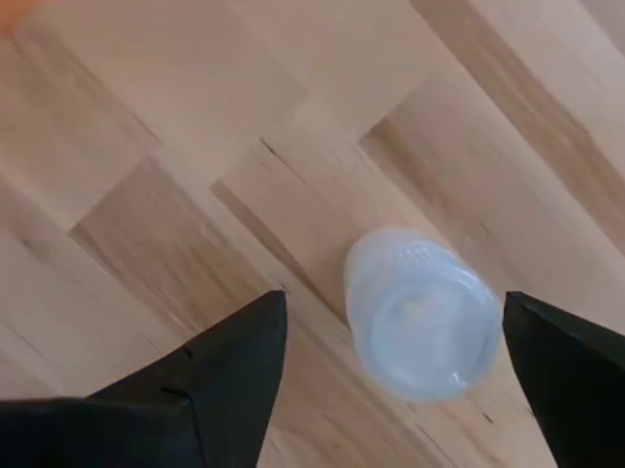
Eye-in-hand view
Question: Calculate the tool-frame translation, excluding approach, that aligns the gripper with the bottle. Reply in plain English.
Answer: Shift it 0.2 centimetres to the right and 1.2 centimetres up.

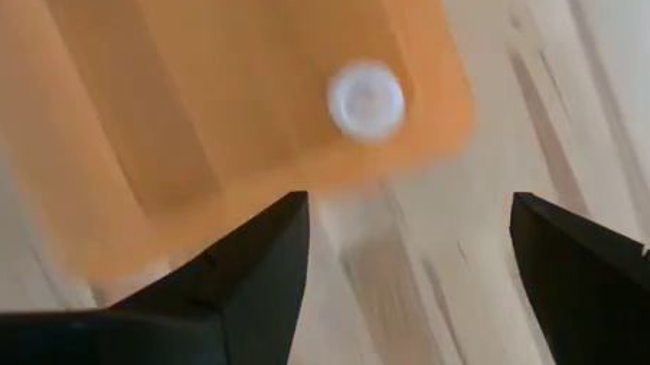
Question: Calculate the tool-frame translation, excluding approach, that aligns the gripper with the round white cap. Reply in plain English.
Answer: Shift it 1.2 centimetres to the left and 0.0 centimetres up.

